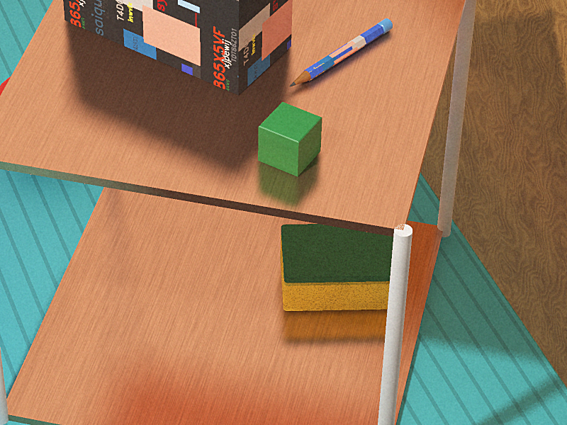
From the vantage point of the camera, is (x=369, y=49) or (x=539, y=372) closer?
(x=369, y=49)

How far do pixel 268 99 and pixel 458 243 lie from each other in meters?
0.31

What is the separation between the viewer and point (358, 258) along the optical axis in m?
1.33

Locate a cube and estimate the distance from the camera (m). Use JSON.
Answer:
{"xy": [289, 139], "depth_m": 1.076}

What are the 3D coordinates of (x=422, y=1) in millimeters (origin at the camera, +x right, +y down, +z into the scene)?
(93, -142, 1226)

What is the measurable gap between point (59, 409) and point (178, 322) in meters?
0.12

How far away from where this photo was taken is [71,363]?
4.252ft

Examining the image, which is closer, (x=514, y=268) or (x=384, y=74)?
(x=384, y=74)

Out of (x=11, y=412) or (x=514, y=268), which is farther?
(x=514, y=268)

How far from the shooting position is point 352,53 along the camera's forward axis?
46.52 inches

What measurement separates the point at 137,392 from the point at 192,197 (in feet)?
0.80

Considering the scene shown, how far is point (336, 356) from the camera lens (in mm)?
1306

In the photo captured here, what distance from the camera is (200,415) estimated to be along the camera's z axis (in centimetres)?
126.3

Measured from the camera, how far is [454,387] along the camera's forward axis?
1296mm

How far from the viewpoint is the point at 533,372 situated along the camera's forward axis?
4.290 ft

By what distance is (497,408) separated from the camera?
1282mm

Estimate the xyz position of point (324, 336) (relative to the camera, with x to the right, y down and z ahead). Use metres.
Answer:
(0.030, 0.090, 1.321)

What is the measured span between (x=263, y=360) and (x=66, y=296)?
158mm
